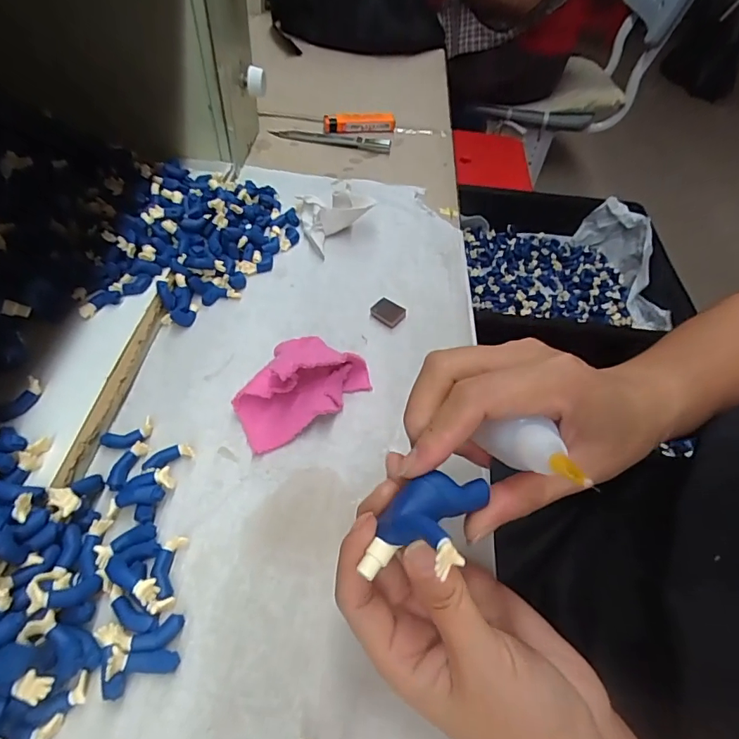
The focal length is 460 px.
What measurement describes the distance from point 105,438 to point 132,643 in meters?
0.112

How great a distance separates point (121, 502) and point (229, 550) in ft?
0.202

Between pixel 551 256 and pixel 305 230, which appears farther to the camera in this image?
pixel 551 256

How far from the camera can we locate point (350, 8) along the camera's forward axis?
643 mm

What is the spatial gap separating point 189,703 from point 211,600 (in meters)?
0.041

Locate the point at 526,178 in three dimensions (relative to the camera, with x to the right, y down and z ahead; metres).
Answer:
(0.422, -0.516, 1.252)

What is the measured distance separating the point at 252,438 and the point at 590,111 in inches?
47.89

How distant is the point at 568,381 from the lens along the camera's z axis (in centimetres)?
17.4

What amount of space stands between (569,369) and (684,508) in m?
0.106

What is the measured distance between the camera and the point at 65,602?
19.9cm

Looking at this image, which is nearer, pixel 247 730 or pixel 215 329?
pixel 247 730

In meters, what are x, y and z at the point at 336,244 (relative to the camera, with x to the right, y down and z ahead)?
(-0.029, -0.109, 0.397)

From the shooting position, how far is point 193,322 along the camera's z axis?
327 mm

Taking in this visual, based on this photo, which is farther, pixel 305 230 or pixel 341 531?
pixel 305 230

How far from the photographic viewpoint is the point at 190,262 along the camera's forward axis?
0.332m

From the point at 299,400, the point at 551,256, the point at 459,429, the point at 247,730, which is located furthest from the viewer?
the point at 551,256

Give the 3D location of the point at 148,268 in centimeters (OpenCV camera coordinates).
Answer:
(-15.9, -7.2, 32.2)

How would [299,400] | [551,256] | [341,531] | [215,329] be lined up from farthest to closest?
1. [551,256]
2. [215,329]
3. [299,400]
4. [341,531]

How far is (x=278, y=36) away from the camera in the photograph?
672 mm

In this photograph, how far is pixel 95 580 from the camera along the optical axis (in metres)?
0.212

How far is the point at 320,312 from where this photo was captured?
34.7 cm

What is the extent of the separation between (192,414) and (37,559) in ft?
0.348

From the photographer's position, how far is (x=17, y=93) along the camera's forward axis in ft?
1.232
